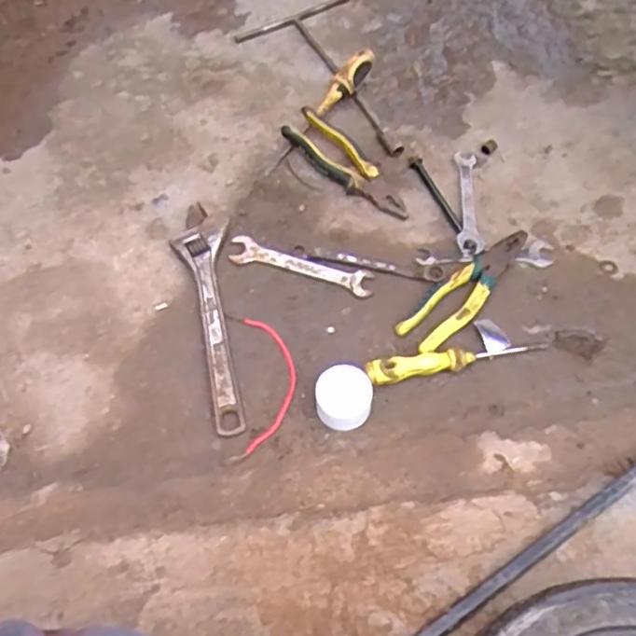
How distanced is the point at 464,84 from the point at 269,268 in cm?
36.5

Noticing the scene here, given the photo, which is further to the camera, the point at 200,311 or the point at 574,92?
the point at 574,92

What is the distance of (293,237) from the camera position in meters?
0.768

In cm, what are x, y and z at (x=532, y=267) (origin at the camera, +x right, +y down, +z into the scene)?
(24.8, -5.9, 74.6)

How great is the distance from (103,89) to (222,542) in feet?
1.938

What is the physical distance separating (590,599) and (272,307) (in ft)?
1.394

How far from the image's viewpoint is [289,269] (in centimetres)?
75.4

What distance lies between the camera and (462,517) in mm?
616

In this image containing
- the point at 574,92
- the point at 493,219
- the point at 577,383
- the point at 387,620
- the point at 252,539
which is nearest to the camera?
the point at 387,620

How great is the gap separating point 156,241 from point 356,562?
42.8 centimetres

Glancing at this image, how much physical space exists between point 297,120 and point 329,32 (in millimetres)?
160

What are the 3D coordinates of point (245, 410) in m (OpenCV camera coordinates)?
(-0.077, 0.098, 0.684)

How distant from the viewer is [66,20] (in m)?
0.899

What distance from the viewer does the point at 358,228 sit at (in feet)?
2.537

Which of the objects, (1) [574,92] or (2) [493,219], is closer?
(2) [493,219]

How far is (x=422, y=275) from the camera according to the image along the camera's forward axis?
74.2 cm

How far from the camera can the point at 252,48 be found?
87.6 centimetres

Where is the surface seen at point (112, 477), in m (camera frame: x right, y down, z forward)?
(-0.209, 0.161, 0.656)

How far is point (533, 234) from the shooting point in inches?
29.89

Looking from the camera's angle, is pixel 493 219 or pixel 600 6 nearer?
pixel 493 219

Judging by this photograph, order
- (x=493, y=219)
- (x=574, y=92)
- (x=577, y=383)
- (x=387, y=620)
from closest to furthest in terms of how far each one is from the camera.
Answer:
(x=387, y=620) < (x=577, y=383) < (x=493, y=219) < (x=574, y=92)

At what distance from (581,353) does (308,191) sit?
36.8 centimetres

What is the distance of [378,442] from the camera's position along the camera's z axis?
2.182 feet
